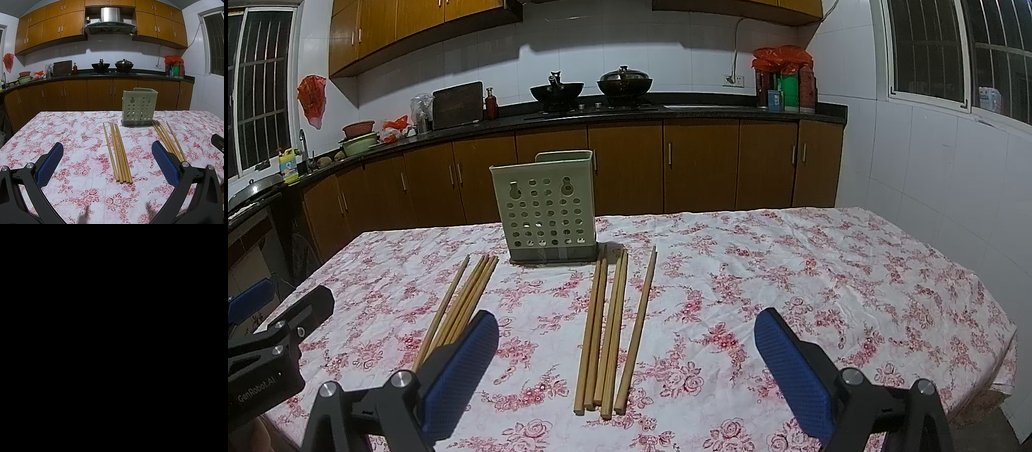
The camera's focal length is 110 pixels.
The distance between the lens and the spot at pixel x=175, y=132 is 37 cm.
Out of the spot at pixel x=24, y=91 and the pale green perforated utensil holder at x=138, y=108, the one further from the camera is the spot at pixel x=24, y=91.
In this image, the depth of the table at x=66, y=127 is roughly 40 cm.
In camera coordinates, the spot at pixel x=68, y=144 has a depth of 31 cm.
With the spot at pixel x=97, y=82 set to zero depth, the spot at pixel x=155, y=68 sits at 48 cm.
